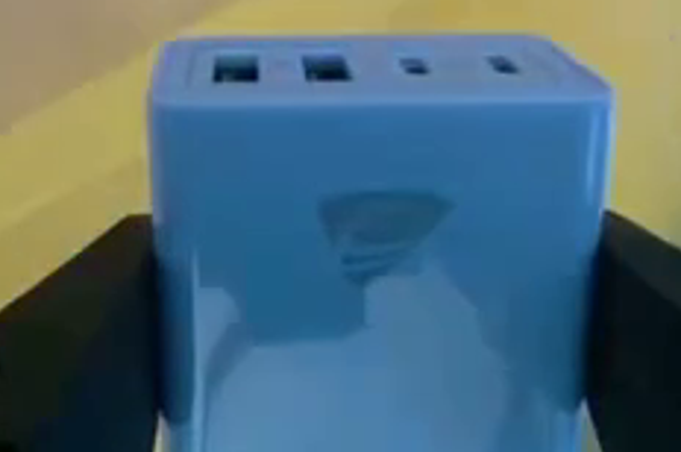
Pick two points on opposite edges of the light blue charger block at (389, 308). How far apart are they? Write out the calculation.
Real size ≈ 4.1 cm
Endpoints: (165, 308), (585, 308)
Size in the image = 585 − 165 = 420 px
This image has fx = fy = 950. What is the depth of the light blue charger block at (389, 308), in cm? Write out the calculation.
Depth = focal length × real size ÷ size in the image = 950 × 4.1 ÷ 420 = 9.3 cm
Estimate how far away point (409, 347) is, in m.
0.093
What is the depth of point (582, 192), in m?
0.090
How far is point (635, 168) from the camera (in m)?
0.346
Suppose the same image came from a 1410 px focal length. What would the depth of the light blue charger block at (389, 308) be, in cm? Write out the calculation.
Depth = focal length × real size ÷ size in the image = 1410 × 4.1 ÷ 420 = 13.8 cm
